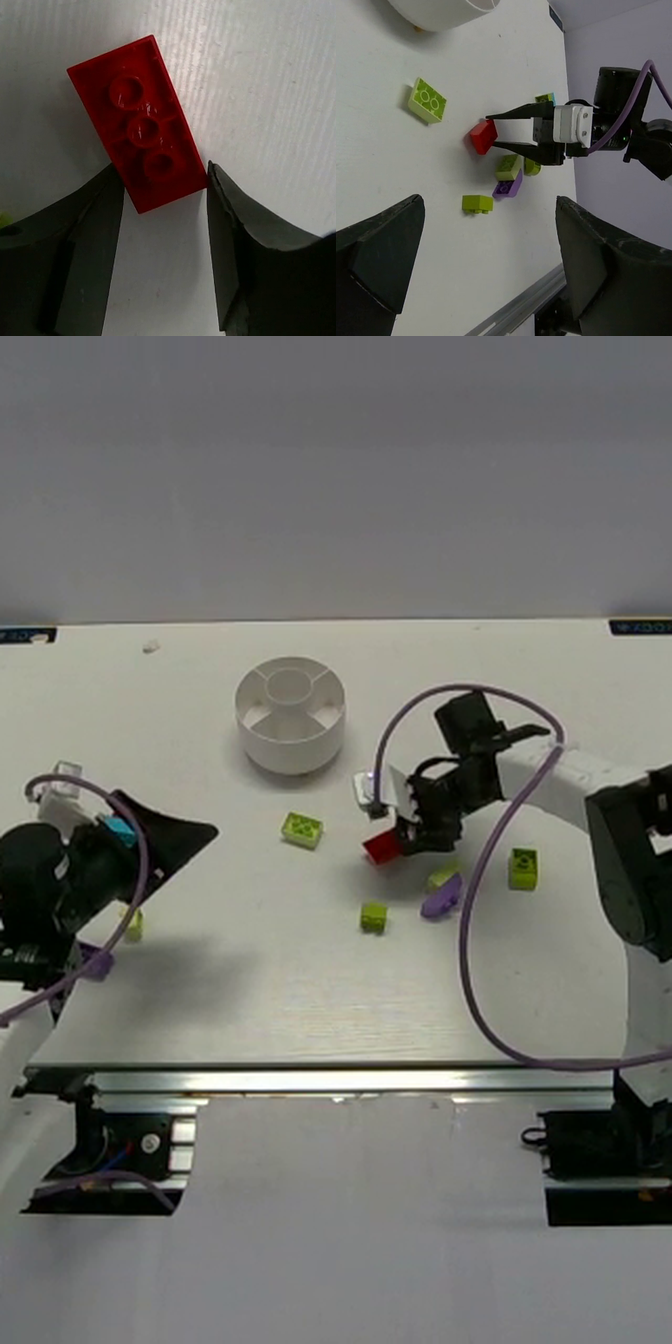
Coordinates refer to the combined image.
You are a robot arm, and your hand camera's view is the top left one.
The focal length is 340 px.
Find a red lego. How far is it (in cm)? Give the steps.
Pixel: (137, 124)
Edges: (109, 52), (170, 202)
Size in the image = √((170 − 109)² + (202 − 52)²) = 162 px
Real size ≈ 6.2 cm
Depth = focal length × real size / size in the image = 340 × 6.2 / 162 = 13.0 cm
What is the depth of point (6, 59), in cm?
13.3
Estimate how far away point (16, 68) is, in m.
0.14
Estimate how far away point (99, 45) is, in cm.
13.9
